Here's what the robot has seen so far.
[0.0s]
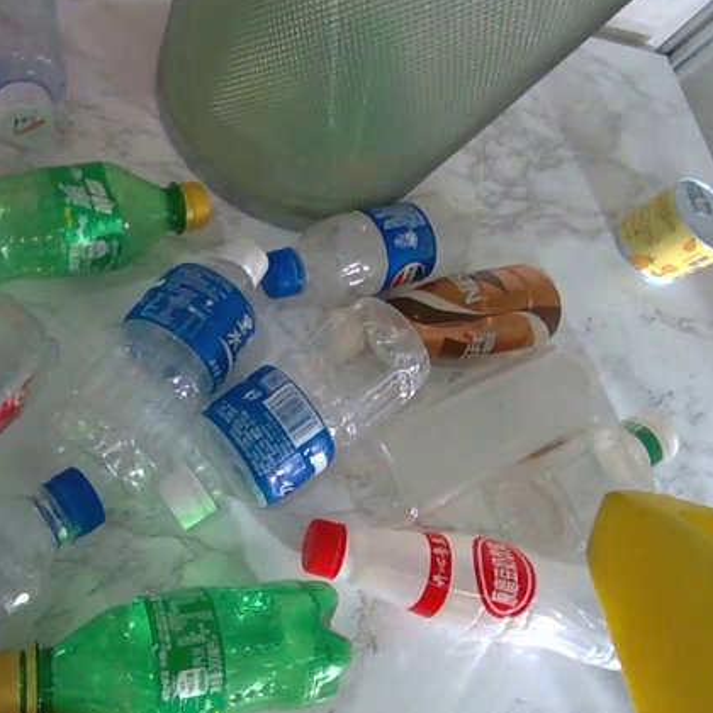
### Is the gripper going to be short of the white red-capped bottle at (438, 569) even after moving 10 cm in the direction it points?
yes

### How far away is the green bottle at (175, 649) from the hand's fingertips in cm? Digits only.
22.2

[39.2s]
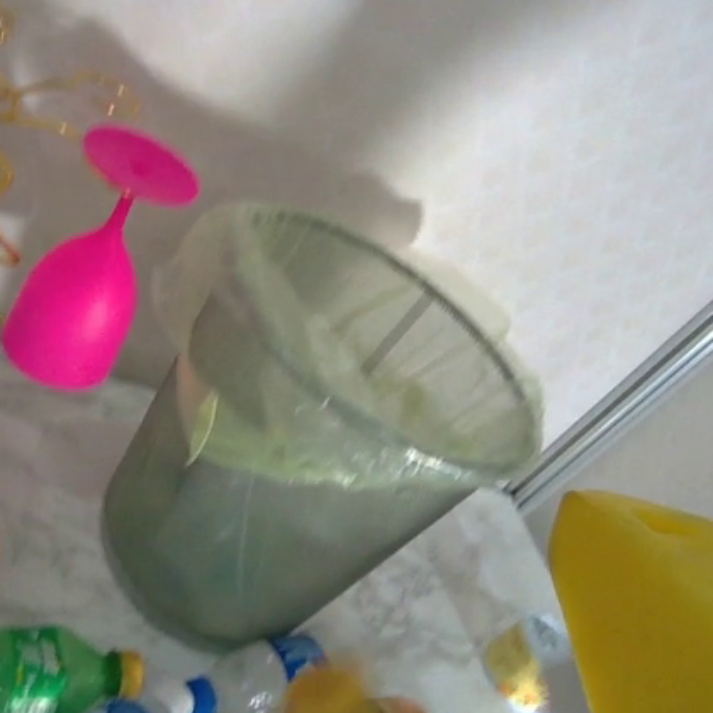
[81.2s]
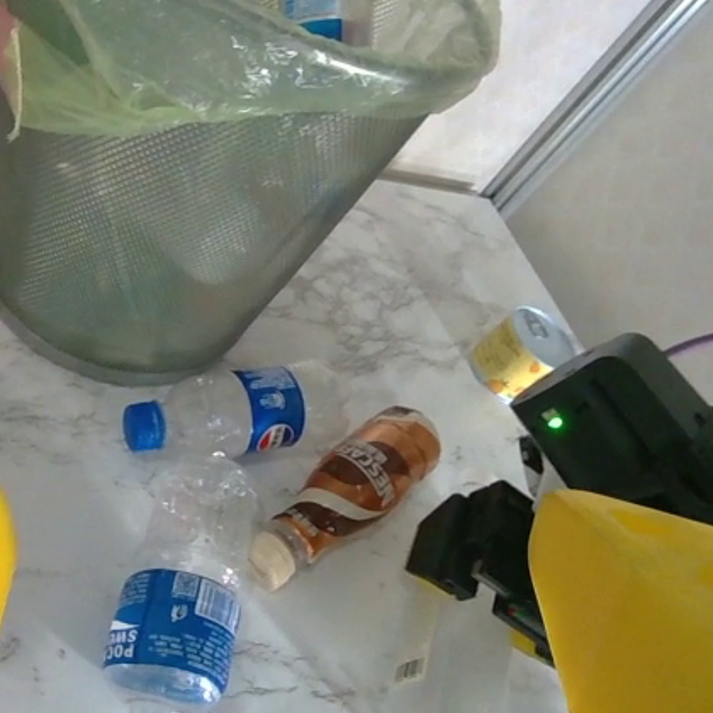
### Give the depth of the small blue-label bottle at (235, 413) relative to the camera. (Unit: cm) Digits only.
42.5

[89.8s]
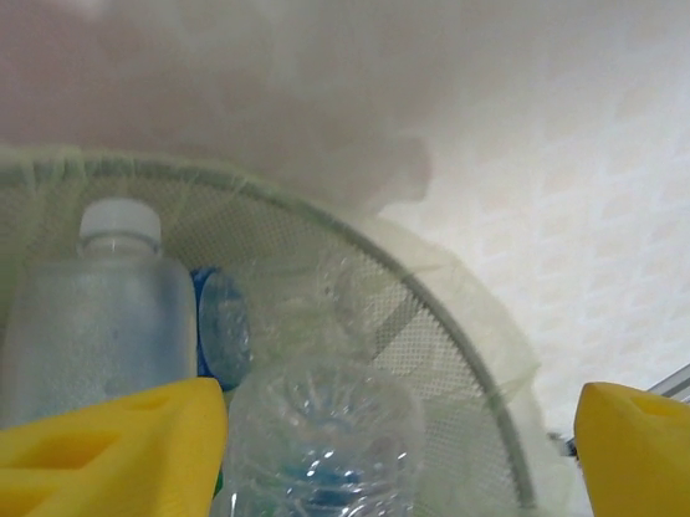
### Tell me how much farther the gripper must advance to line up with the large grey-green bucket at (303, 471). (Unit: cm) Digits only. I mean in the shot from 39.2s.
22.6

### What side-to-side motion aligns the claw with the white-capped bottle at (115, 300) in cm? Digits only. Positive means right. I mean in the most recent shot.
-9.9

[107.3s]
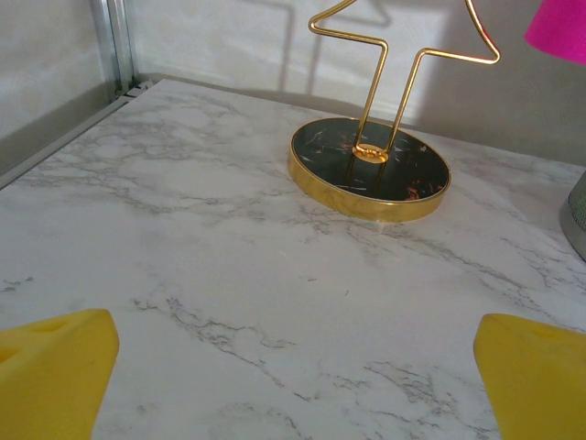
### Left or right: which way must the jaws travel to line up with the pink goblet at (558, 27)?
right

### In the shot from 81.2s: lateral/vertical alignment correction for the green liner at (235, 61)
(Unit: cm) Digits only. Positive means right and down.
[-1.6, -3.3]

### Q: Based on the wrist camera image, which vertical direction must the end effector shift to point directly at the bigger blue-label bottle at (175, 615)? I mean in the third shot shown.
down

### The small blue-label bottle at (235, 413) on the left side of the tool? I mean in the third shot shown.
yes

